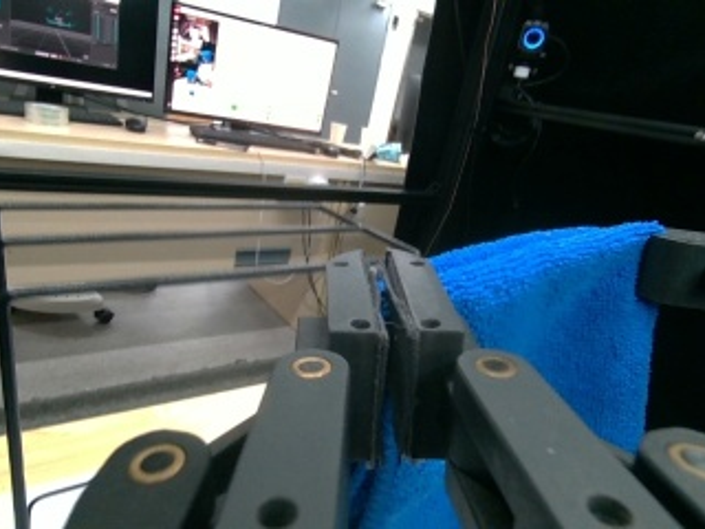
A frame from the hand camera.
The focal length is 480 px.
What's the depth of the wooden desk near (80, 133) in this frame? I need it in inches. Around 47.2 in.
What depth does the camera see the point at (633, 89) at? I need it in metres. Around 1.255 m.
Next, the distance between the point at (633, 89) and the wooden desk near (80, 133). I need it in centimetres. Around 142.9 cm.
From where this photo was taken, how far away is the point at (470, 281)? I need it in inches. Around 5.7 in.
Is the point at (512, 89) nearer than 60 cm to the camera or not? No.
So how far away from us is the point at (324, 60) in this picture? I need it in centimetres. Around 180.9 cm.
